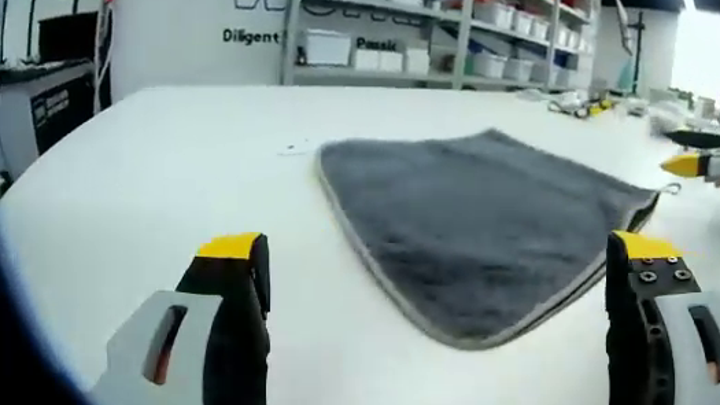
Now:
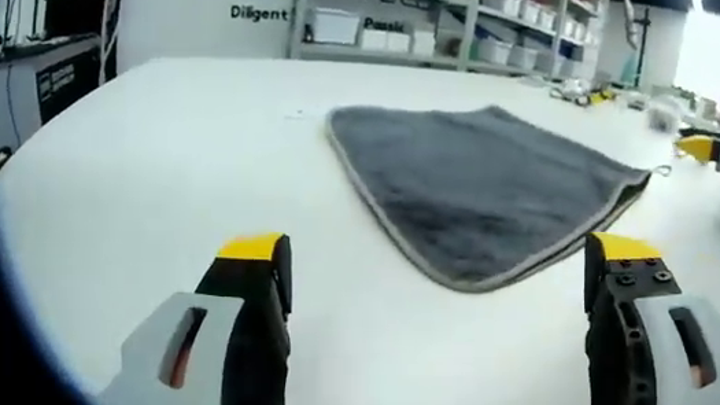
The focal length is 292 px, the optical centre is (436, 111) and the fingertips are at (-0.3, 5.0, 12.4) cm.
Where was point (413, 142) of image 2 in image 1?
[408, 177]
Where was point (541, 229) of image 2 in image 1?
[549, 274]
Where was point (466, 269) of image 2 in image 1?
[470, 327]
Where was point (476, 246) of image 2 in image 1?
[480, 301]
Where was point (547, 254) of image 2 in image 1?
[557, 300]
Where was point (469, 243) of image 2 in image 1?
[472, 298]
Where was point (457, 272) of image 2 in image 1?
[460, 330]
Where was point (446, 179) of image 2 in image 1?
[445, 220]
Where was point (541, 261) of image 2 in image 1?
[550, 308]
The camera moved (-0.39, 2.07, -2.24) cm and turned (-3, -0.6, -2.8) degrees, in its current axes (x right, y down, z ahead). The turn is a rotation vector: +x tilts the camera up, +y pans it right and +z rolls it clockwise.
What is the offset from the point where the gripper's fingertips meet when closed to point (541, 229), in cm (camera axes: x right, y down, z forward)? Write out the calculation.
In image 1: (549, 274)
Lens distortion: too large to triangulate
Depth ≈ 21.1 cm
Right of the camera ≈ 8.5 cm
Down from the camera ≈ 9.5 cm
From the fingertips = (right, down, depth) − fingertips = (8.5, 9.5, 21.1) − (-0.3, 5.0, 12.4) = (8.8, 4.5, 8.7) cm
Between the fingers? no
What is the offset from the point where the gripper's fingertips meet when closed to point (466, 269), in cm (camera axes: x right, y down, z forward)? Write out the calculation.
In image 1: (470, 327)
Lens distortion: too large to triangulate
Depth ≈ 16.6 cm
Right of the camera ≈ 2.0 cm
Down from the camera ≈ 10.1 cm
From the fingertips = (right, down, depth) − fingertips = (2.0, 10.1, 16.6) − (-0.3, 5.0, 12.4) = (2.3, 5.1, 4.2) cm
Between the fingers? no
